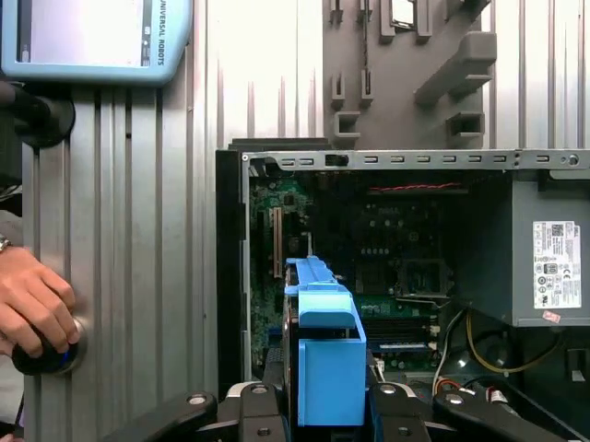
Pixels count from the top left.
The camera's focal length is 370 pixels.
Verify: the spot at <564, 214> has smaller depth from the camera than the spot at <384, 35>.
yes
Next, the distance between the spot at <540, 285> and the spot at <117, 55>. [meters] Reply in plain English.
Going straight from the spot at <540, 285> to the spot at <117, 55> covers 0.52 m.
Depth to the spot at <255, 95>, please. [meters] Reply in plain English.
Seen from the camera, the spot at <255, 95> lies at a depth of 0.47 m.
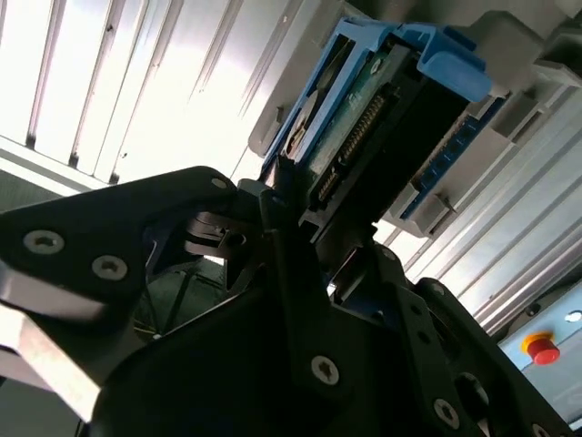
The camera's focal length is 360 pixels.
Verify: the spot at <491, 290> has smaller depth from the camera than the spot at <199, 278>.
yes
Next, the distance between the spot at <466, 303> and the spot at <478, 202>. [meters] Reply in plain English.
Going straight from the spot at <466, 303> to the spot at <478, 202> covers 0.14 m.
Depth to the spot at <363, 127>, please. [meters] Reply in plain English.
Seen from the camera, the spot at <363, 127> lies at a depth of 0.11 m.
